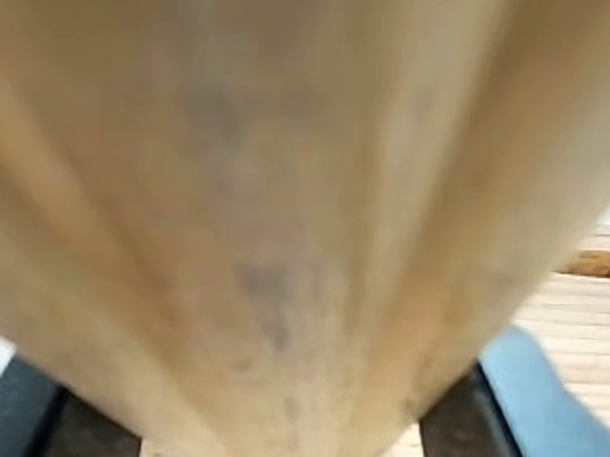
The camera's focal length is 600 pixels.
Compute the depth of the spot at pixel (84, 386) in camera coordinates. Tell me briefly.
Close to 6.8 centimeters.
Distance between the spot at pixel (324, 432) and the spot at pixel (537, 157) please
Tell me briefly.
Straight line: 4.3 centimeters.
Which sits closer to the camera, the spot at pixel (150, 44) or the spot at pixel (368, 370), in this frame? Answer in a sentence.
Pretty sure it's the spot at pixel (150, 44).
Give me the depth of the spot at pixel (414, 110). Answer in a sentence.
The camera is 4.8 centimeters from the spot at pixel (414, 110).
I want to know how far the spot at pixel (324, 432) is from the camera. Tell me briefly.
Somewhere near 7.5 centimeters.
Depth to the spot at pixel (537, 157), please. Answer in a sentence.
I'd estimate 5.1 centimeters.
